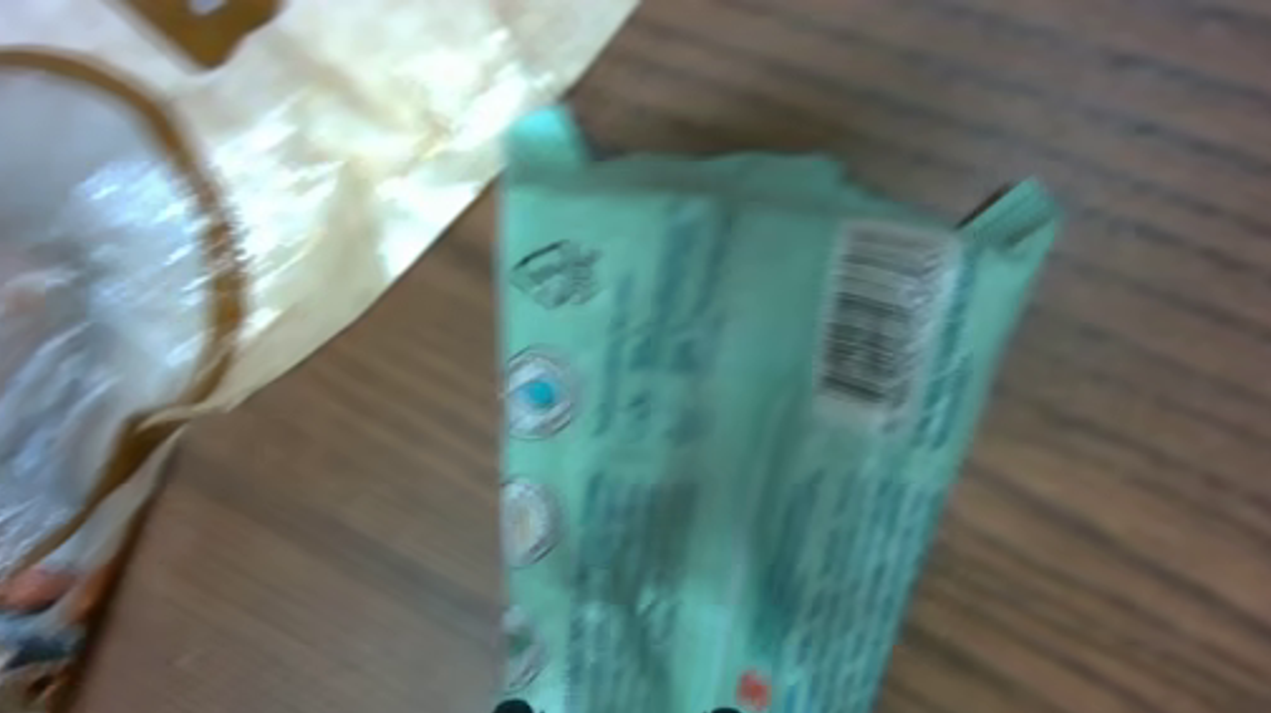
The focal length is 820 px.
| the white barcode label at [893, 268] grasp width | 1.6 centimeters |
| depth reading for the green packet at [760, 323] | 11.8 centimeters |
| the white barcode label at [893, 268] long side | 2.7 centimeters |
